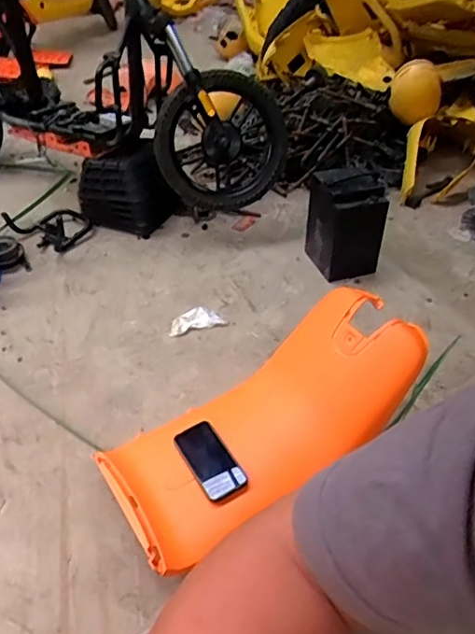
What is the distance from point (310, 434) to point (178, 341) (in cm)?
49.1

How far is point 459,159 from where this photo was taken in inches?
77.29

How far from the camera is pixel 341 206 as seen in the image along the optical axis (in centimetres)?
138.2

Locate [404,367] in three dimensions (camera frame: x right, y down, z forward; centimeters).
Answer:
(32.3, 9.8, 102.1)

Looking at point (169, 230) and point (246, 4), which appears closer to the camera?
point (169, 230)

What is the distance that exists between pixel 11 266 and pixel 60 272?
0.455 feet

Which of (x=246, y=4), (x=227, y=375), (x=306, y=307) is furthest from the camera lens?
(x=246, y=4)

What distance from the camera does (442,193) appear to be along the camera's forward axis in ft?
6.109

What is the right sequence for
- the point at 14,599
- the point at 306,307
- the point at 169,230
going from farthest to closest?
the point at 169,230, the point at 306,307, the point at 14,599

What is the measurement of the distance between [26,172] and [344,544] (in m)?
2.143

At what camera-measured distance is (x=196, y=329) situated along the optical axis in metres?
1.408

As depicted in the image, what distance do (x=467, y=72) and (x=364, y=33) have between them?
44.7cm

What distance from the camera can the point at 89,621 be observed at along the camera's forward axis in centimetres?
85.1

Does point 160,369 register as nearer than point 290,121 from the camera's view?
Yes

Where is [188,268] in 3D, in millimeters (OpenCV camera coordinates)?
(-148, -145, 1596)

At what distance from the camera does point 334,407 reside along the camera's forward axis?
3.462 ft

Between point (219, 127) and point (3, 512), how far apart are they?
1056 mm

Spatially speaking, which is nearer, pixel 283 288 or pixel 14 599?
pixel 14 599

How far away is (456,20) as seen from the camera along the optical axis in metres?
1.928

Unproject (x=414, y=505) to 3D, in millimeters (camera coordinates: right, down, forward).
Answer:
(92, 98, 274)

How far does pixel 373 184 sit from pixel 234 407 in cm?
74.5

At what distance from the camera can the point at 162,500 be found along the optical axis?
3.122 feet

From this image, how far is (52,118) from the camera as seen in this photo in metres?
1.708
